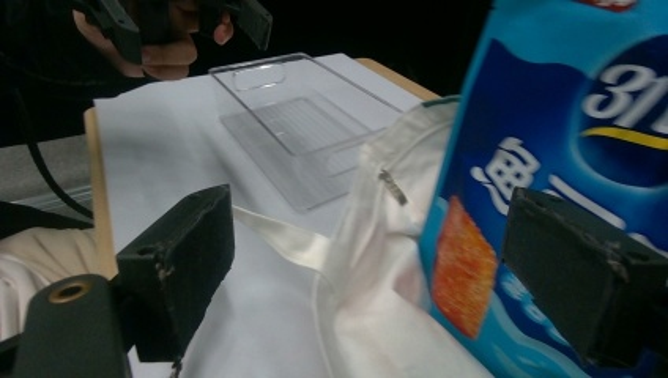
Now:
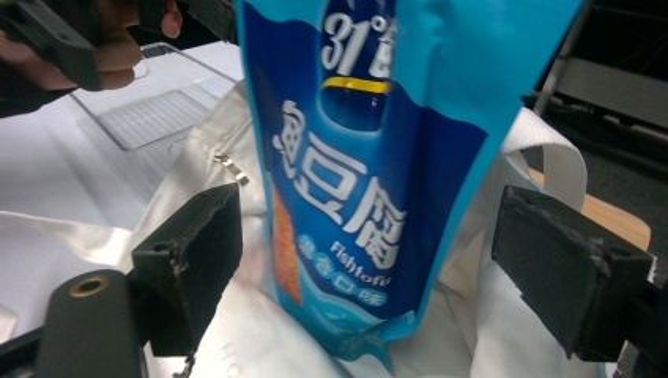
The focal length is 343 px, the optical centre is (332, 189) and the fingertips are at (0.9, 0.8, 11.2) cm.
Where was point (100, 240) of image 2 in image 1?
[304, 242]
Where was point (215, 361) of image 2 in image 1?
out of view
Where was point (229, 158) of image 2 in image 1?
[391, 177]
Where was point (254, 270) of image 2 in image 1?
[413, 292]
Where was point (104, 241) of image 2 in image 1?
[308, 245]
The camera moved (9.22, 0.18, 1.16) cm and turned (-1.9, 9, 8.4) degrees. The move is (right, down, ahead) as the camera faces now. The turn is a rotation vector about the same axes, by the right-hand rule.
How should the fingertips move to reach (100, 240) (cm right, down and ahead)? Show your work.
In image 1: (304, 242)
Lens distortion: small
Corrected for the turn = (304, 242) rotated by (1.9, -9, -8.4) degrees = (257, 239)
Disparity in x = 257 - 100 = 157 px
Pixels from centre = 257 - 332 = -75 px
Depth = (focal length * move right - pixels from centre * move ahead) / disparity = (343 * 9.22 - (-75) * 1.16) / 157 = (3162.46 - (-87)) / 157 = 3249.46 / 157 = 20.7 cm
Right of the camera ~ -14.2 cm
Down from the camera ~ 3.1 cm
Offset = (right, down, depth) - fingertips = (-14.2, 3.1, 20.7) - (0.9, 0.8, 11.2) = (-15.1, 2.3, 9.5) cm
Between the fingers? no
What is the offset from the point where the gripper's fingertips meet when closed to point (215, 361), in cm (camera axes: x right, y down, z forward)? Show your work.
In image 1: out of view, so can't triangulate
Depth by eye ~ 20.2 cm
Right of the camera = (x - centre x) * depth / focal length = (215 - 332) * 20.2 / 343 = -6.9 cm
Down from the camera = (y - centre y) * depth / focal length = (361 - 189) * 20.2 / 343 = 10.1 cm
Offset = (right, down, depth) - fingertips = (-6.9, 10.1, 20.2) - (0.9, 0.8, 11.2) = (-7.8, 9.3, 9.0) cm
Between the fingers? no
